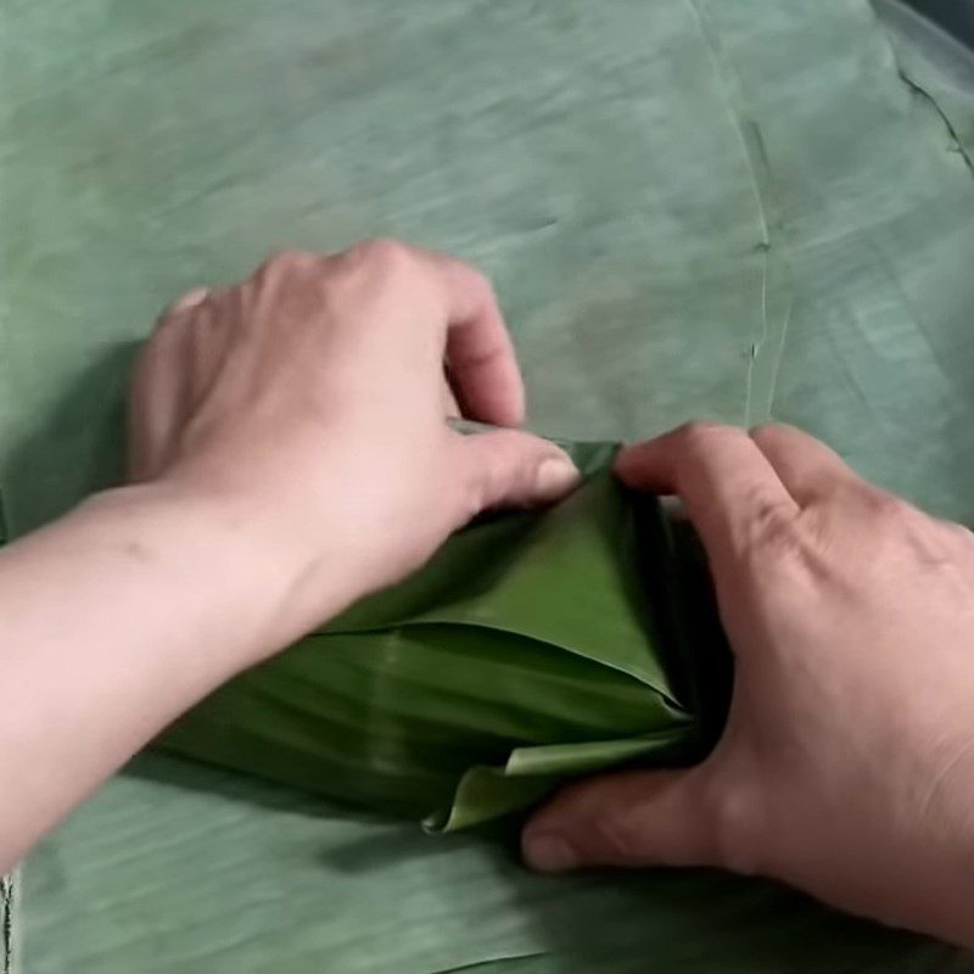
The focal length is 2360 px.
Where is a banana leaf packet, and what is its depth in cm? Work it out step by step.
Position in the image: (494, 667)
Opposite edges: (173, 750), (709, 594)
Apparent size = sqrt((709 - 173)**2 + (750 - 594)**2) = 558 px
Actual size ~ 15.5 cm
Distance from the camera = focal length * actual size / apparent size = 2360 * 15.5 / 558 = 65.6 cm
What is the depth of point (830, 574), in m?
0.632
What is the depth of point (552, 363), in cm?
79.1
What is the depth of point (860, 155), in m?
0.842
